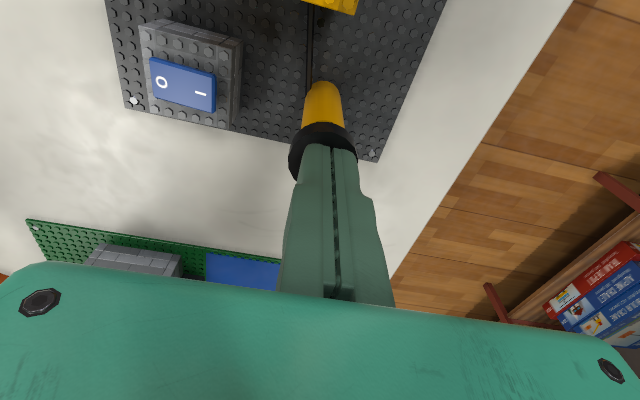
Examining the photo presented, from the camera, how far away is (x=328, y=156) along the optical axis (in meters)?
0.115

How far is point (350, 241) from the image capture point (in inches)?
3.16

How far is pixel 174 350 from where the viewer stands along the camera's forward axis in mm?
38

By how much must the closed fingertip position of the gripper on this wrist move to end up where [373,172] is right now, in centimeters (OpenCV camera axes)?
(4.2, 0.3, 9.5)

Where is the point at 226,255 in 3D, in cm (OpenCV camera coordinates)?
(-9.9, 5.9, 30.0)

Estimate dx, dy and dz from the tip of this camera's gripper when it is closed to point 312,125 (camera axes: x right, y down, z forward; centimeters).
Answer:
(-0.6, -0.6, -1.9)

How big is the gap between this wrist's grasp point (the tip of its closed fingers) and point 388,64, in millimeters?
84

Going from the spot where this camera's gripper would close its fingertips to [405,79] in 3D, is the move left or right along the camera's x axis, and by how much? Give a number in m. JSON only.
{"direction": "right", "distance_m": 0.054}

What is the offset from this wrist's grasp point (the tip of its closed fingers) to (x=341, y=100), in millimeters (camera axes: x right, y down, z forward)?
(12, -42, 53)

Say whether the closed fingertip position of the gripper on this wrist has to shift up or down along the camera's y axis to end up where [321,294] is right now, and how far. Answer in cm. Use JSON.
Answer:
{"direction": "down", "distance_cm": 4.8}

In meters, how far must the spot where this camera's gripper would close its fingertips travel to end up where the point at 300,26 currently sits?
0.084

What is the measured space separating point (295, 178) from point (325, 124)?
2.8 cm

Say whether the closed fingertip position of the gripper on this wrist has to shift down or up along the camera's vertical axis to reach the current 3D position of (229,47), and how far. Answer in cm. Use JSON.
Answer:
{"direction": "up", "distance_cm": 5.7}

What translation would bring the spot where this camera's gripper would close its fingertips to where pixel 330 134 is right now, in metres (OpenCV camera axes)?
(0.002, -0.001, -0.025)

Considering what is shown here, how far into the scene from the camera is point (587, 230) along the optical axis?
1389 mm

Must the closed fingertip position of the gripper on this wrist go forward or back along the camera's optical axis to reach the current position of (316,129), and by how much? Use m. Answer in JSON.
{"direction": "back", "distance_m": 0.024}

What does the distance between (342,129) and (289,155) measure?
1.03 inches

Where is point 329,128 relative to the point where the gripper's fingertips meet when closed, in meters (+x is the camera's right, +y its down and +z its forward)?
(0.001, -0.004, -0.023)

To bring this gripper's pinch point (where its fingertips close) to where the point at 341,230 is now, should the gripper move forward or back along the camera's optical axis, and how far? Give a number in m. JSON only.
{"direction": "back", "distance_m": 0.061}
